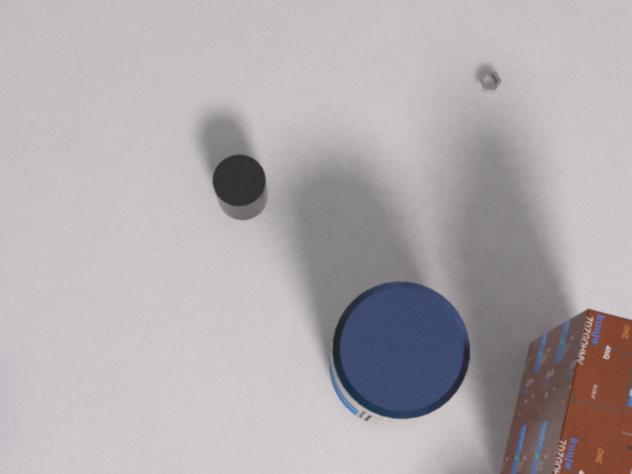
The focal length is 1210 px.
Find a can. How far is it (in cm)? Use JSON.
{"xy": [398, 353], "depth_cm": 64.2}
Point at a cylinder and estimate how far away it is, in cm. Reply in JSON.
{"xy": [240, 186], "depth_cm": 72.9}
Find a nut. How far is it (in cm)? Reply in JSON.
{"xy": [493, 76], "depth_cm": 78.2}
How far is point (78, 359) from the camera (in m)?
0.750
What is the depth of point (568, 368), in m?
0.607
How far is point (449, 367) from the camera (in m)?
0.641
